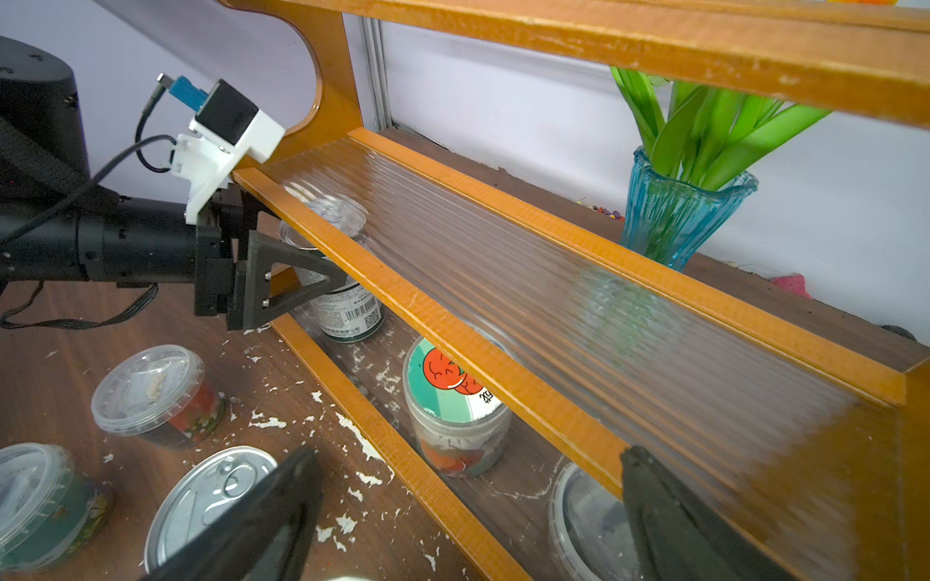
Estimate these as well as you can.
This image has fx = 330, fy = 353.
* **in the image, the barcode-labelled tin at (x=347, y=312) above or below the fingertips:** above
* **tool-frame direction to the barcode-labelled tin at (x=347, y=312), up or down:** down
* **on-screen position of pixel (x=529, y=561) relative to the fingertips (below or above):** below
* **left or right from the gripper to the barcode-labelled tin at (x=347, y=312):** left
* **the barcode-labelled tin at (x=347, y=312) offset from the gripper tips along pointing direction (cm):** 20.5
